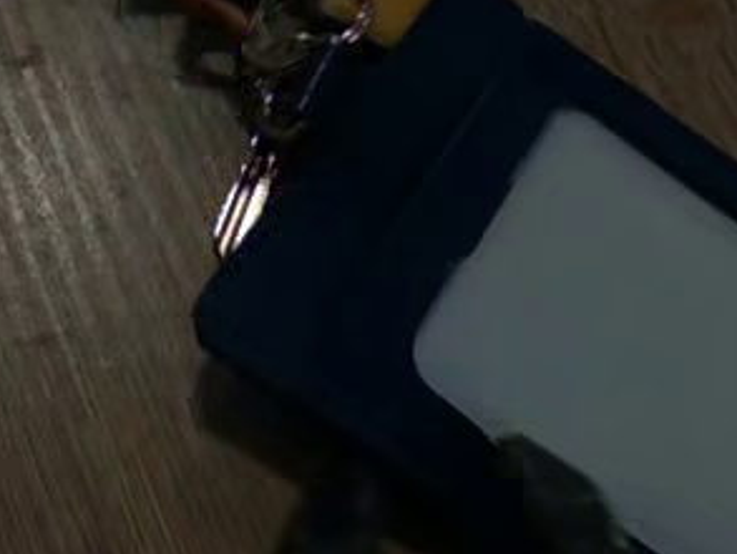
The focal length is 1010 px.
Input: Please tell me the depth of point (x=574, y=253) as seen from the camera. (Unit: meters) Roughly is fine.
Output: Roughly 0.12 meters from the viewpoint.
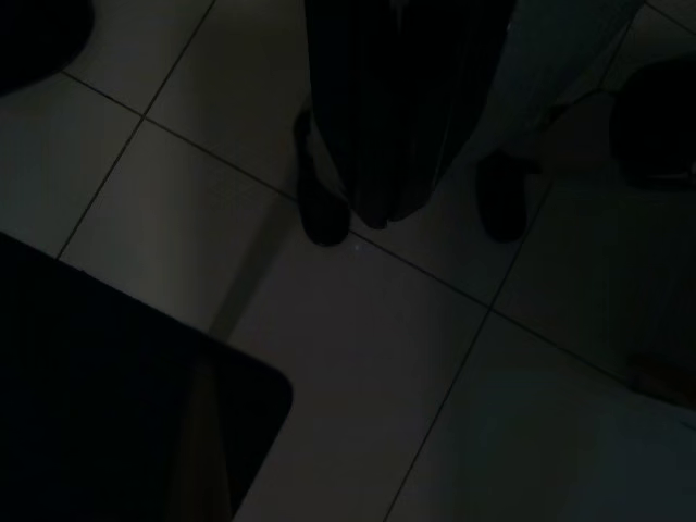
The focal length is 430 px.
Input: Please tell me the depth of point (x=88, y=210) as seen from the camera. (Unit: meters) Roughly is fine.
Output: Roughly 0.60 meters from the viewpoint.
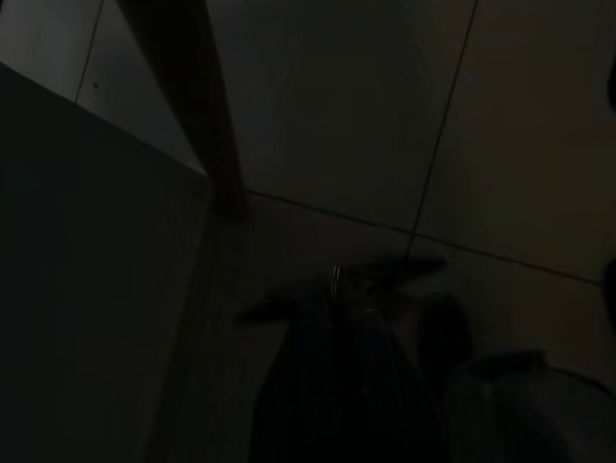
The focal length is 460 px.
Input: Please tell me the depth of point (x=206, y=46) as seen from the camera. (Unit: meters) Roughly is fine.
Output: Roughly 0.30 meters from the viewpoint.
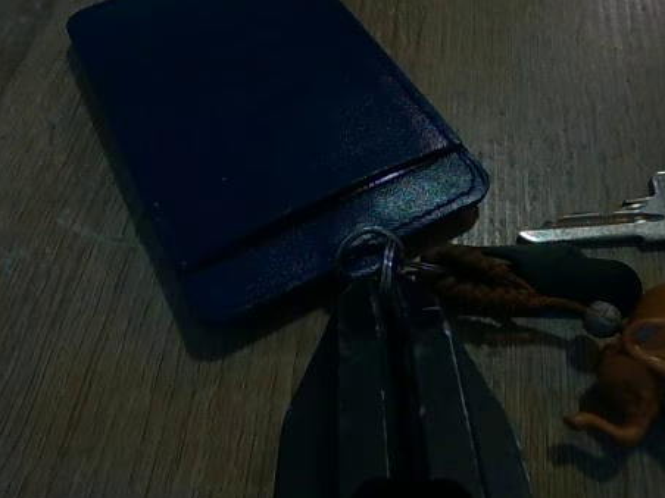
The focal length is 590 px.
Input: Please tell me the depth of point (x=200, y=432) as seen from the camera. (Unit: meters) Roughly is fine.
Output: Roughly 0.11 meters from the viewpoint.
